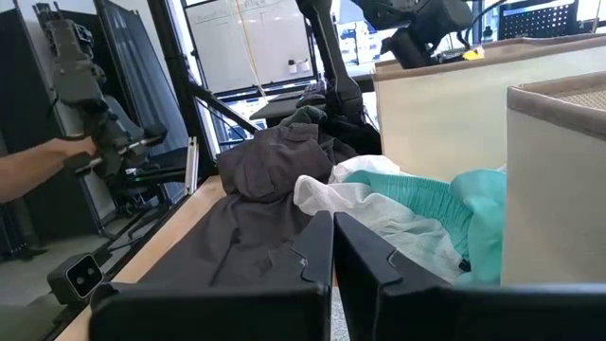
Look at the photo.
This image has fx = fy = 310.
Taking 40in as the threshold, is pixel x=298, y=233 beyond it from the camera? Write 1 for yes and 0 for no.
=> 0
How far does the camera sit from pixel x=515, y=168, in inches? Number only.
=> 6.5
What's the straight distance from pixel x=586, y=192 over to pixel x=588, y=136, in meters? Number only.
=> 0.023
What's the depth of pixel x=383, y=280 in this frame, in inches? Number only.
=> 2.4
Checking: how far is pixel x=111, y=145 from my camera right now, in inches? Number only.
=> 19.4
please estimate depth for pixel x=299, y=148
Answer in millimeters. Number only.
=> 499
